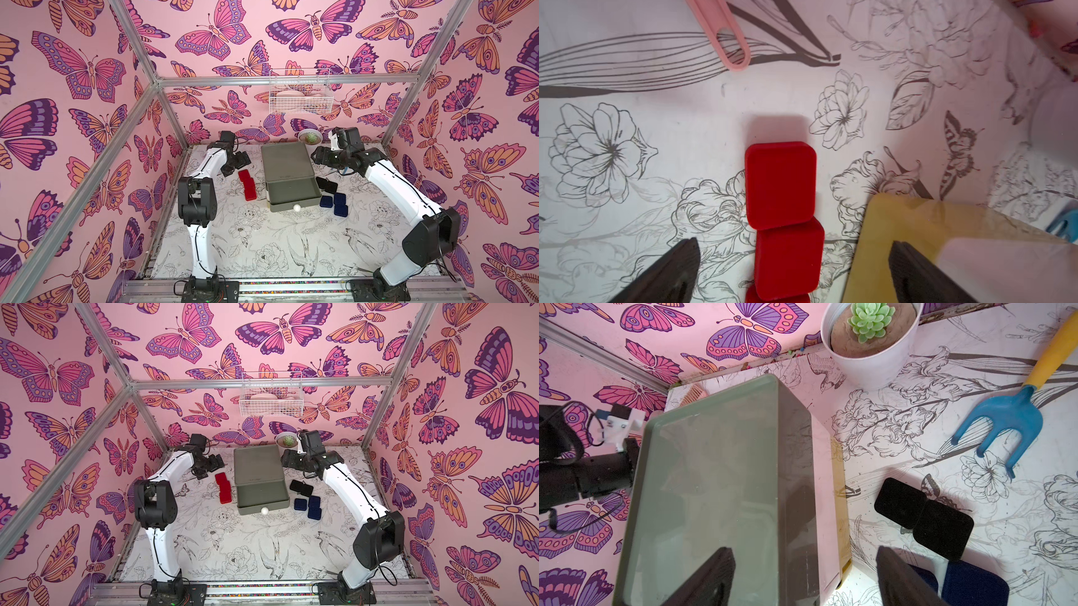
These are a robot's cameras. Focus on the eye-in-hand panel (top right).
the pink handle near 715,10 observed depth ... 14 centimeters
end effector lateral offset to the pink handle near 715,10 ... 5 centimeters to the left
